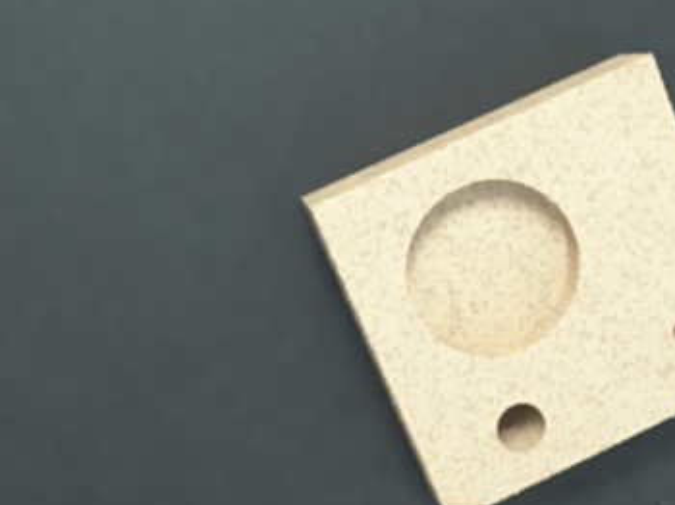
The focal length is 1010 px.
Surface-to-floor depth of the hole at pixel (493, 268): 0.3 inches
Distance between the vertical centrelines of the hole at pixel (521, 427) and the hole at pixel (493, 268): 1.5 inches
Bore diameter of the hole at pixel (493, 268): 1.6 inches
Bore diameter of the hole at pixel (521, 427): 0.5 inches
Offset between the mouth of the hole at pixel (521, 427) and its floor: 0.6 inches
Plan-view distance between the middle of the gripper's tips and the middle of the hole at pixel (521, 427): 1.3 inches
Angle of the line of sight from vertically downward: 13 degrees
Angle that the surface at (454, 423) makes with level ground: 0 degrees
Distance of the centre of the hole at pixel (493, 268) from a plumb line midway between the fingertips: 1.0 inches
